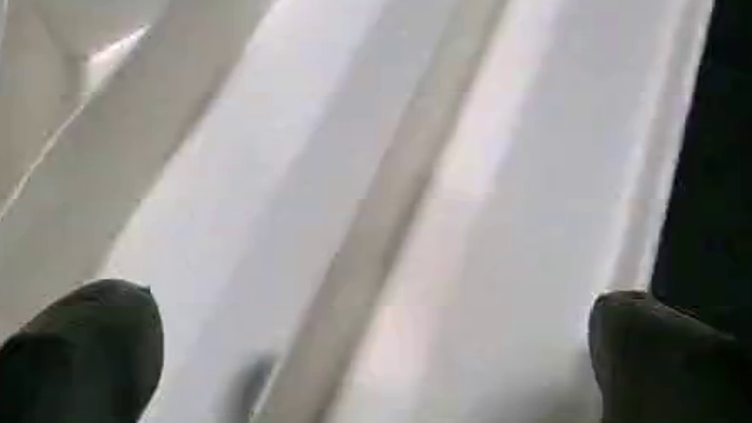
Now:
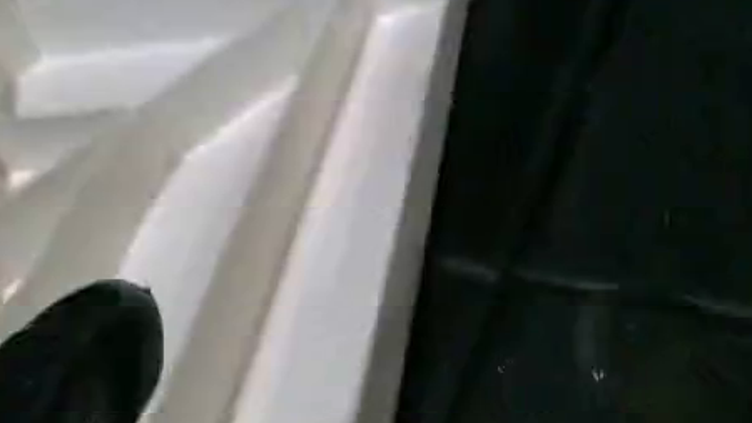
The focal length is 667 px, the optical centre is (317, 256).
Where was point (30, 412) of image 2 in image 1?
on the gripper
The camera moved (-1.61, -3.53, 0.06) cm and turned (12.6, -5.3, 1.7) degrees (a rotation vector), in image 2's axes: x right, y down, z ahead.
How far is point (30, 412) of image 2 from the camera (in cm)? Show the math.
Match in image 1: it moves with the camera, so can't triangulate
Depth ≈ 7.0 cm
